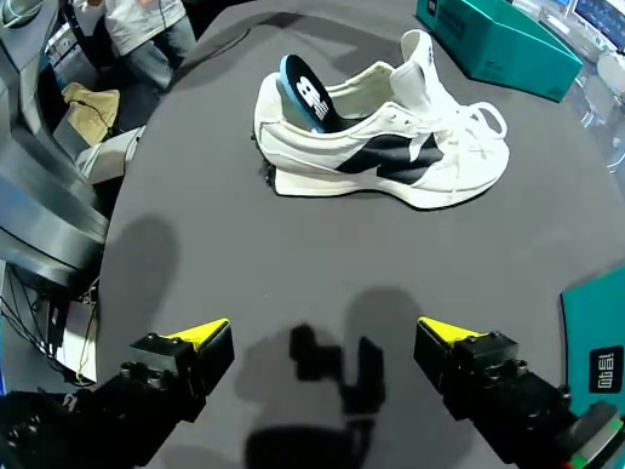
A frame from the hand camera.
> Could you estimate how far point <479, 263> is from the camera?
(1) 19.6 inches
(2) 9.2 inches
(2)
> How far from the camera would you say point <224, 46> is?
(1) 18.2 inches
(2) 9.9 inches
(1)
> Estimate the distance between the camera and point <194, 165>.
(1) 12.5 inches
(2) 27.6 inches
(3) 18.6 inches
(1)
